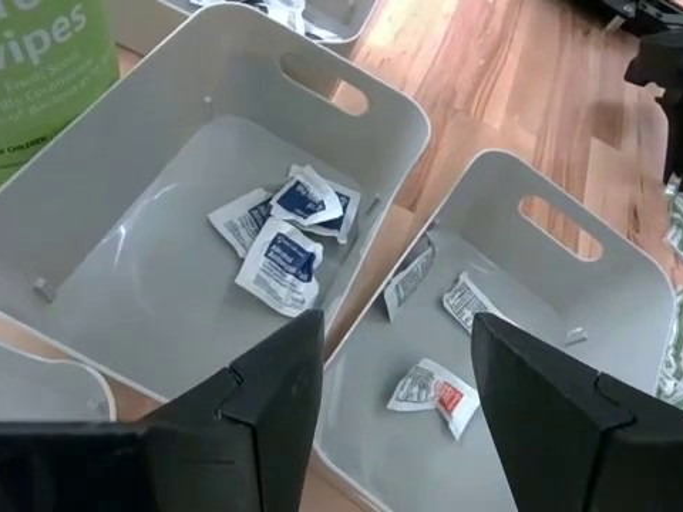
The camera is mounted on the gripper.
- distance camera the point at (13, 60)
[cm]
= 16.0
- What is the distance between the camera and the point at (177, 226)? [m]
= 0.271
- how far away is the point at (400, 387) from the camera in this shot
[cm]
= 25.8
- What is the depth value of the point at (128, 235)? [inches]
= 10.3
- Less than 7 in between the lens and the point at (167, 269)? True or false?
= false
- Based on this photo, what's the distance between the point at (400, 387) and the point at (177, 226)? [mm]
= 158
